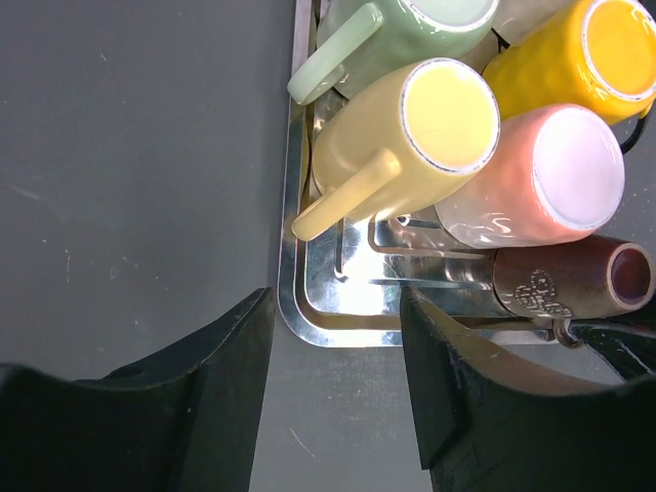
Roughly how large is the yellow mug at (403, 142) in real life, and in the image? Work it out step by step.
Real size ≈ 11.4 cm
Opposite edges: (320, 189), (491, 94)
Size in pixels = √((491 − 320)² + (189 − 94)²) = 196 px
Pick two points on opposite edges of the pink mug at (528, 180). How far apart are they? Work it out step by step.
Real size ≈ 7.9 cm
Opposite edges: (521, 114), (536, 245)
Size in pixels = √((536 − 521)² + (245 − 114)²) = 132 px
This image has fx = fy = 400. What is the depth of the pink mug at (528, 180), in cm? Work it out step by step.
Distance = focal length × real size ÷ size in pixels = 400 × 7.9 ÷ 132 = 23.9 cm
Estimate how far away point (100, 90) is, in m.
0.233
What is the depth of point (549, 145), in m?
0.221
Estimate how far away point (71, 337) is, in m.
0.224
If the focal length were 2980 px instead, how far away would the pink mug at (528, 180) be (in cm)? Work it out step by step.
Distance = focal length × real size ÷ size in pixels = 2980 × 7.9 ÷ 132 = 178.3 cm
